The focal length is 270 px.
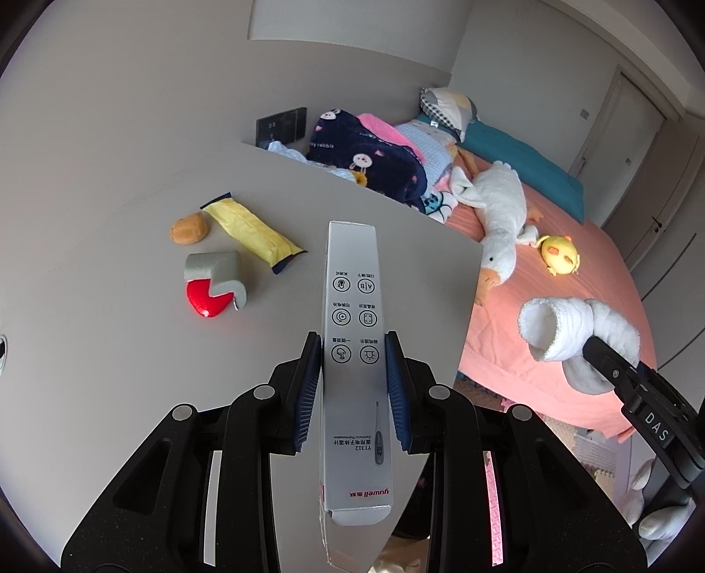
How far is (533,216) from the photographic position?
111.2 cm

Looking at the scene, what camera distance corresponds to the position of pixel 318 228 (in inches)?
13.02

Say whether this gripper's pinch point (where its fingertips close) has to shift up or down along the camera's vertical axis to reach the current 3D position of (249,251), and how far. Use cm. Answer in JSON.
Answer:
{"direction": "up", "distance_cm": 6.7}

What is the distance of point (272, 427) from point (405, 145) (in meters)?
0.668

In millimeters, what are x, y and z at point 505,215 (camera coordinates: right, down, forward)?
(550, -239, 862)

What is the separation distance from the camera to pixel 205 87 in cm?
30.9

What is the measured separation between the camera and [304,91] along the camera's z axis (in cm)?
53.7

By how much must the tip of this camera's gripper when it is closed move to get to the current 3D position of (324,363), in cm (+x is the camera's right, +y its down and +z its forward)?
(-1.2, -0.2, -2.4)

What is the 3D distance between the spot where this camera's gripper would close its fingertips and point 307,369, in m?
0.042

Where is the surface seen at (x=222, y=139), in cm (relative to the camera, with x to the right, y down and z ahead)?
(-24.6, -26.5, 41.9)

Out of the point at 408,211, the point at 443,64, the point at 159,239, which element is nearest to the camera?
the point at 159,239

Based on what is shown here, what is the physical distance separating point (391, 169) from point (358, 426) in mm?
554

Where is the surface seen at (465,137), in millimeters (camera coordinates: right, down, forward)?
(737, -941, 1506)

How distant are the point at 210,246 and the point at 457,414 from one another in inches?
11.72

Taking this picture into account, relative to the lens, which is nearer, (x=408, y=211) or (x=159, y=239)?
(x=159, y=239)

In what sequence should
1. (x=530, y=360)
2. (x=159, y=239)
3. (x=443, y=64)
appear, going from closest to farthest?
(x=159, y=239), (x=530, y=360), (x=443, y=64)

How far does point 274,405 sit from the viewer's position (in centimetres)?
7.3

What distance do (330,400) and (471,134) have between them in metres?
1.903

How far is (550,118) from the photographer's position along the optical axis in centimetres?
181.3

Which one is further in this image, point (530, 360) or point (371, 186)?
point (530, 360)

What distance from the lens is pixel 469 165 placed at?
1320mm

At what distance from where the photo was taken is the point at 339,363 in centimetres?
10.6

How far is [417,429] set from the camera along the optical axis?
6.7cm

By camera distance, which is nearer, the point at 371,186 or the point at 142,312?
the point at 142,312

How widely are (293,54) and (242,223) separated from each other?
1.457 ft

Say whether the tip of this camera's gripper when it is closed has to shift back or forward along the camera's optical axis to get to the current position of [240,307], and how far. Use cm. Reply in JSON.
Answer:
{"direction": "forward", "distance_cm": 8.9}

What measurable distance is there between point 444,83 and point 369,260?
2.595m
